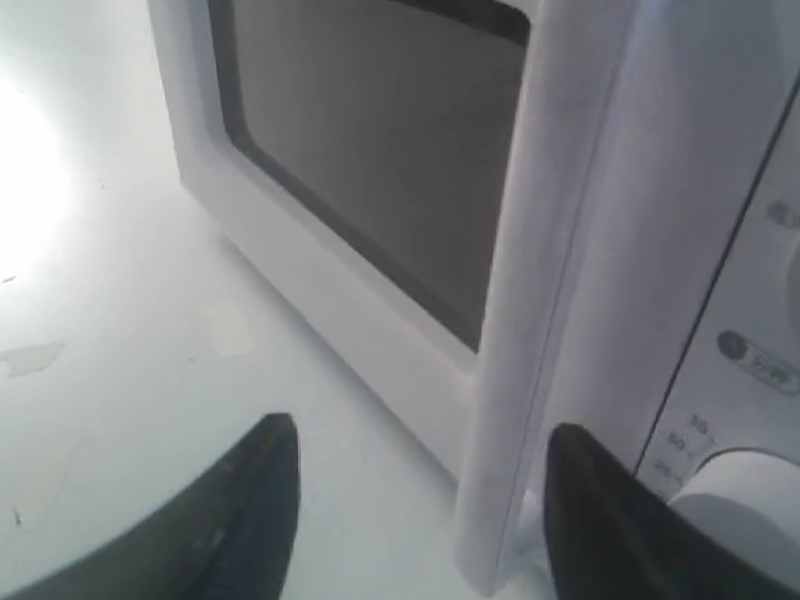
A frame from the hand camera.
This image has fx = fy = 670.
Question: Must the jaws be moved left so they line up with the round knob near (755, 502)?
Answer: no

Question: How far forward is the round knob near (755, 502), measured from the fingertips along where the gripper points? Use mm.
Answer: ~19 millimeters

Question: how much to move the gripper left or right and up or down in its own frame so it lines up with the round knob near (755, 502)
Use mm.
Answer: 72 millimeters right / 22 millimeters down

